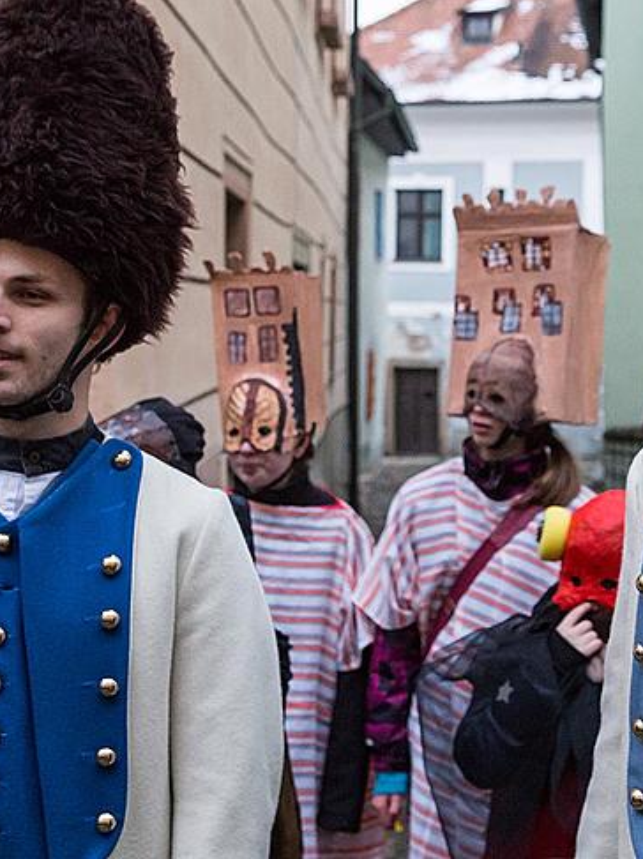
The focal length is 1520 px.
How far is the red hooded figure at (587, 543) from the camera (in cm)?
294.9
